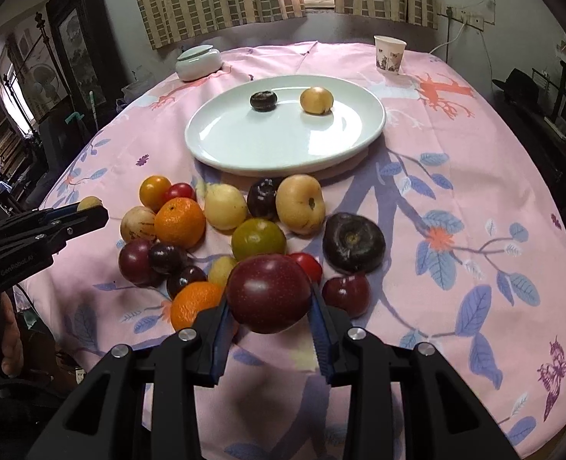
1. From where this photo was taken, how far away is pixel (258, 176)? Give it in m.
0.217 m or so.
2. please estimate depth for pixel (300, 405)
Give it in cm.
It's about 10.2 cm away.
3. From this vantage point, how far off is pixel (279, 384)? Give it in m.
About 0.113 m from the camera.
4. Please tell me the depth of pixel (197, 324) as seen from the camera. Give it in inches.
It's about 3.2 in away.
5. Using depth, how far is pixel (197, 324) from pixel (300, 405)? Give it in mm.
The distance is about 74 mm.
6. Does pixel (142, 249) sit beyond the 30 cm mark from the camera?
nope
